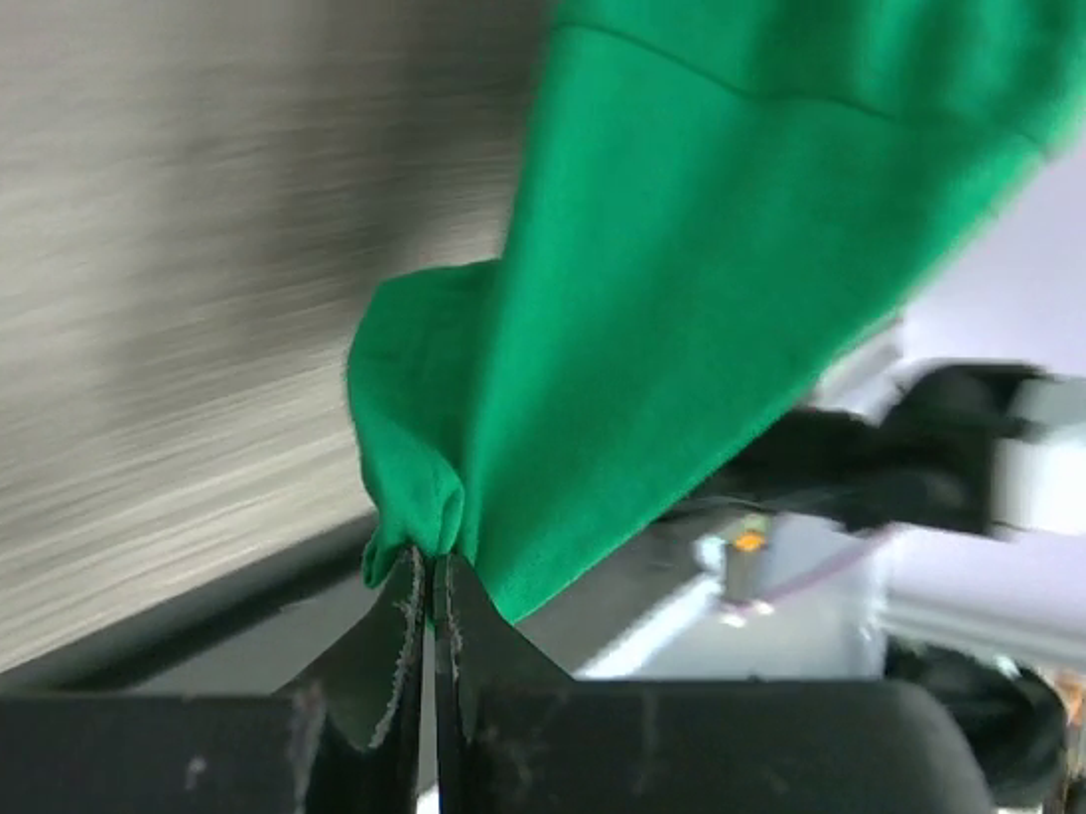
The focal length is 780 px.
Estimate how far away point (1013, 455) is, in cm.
34.2
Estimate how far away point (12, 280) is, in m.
0.19
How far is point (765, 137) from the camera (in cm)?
18.4
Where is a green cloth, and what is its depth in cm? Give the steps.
Location: (753, 169)
Edges: (539, 101), (813, 379)
Size in pixels = √((813 − 539)² + (379 − 101)²) = 390 px
Actual size ≈ 8.9 cm
Distance from the camera = focal length × actual size / size in pixels = 780 × 8.9 / 390 = 17.8 cm
